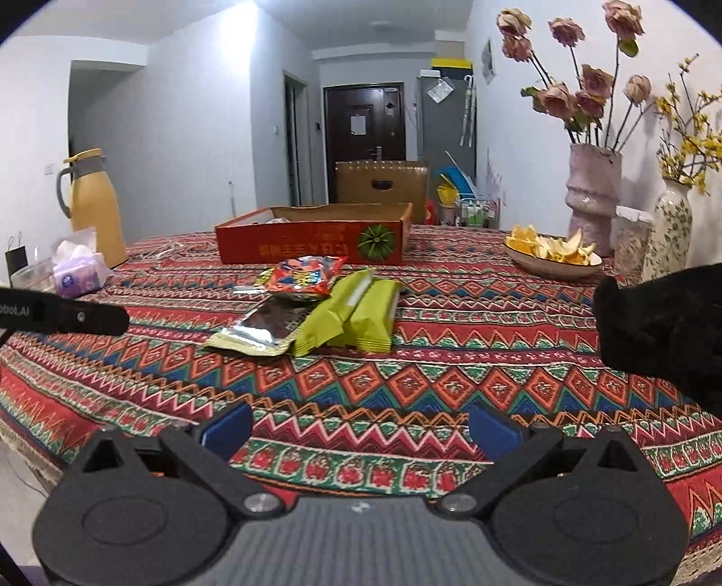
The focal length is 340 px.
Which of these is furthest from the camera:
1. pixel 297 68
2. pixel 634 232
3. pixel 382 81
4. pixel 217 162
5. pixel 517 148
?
pixel 382 81

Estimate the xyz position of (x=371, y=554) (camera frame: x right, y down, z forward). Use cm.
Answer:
(0.1, 3.6, 4.3)

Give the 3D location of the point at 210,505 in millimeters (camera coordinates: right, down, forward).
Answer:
(-28, 33, 51)

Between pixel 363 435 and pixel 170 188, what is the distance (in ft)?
11.77

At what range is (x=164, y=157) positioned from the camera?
2.66 meters

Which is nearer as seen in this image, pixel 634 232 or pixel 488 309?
pixel 488 309

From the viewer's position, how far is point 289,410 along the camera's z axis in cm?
22.7

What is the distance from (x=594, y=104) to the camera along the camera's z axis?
394 mm

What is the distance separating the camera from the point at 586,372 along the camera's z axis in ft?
0.80

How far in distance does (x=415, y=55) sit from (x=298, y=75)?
1728 millimetres

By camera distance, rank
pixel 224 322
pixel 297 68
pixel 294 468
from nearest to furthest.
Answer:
1. pixel 294 468
2. pixel 224 322
3. pixel 297 68

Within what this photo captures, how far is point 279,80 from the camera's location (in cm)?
281.0

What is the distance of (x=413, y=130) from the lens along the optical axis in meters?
4.18

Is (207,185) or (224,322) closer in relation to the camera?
(224,322)

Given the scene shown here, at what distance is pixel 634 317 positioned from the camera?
24.5 centimetres

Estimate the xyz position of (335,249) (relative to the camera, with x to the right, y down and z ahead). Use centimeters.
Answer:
(-4.2, -11.8, 51.1)

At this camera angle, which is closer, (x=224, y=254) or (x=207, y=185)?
(x=224, y=254)

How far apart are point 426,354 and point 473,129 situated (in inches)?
122.14

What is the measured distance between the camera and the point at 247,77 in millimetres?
2240

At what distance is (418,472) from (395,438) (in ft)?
0.10

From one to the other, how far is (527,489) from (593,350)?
0.951ft

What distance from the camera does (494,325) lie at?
325 mm

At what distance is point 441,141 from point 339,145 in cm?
222.0
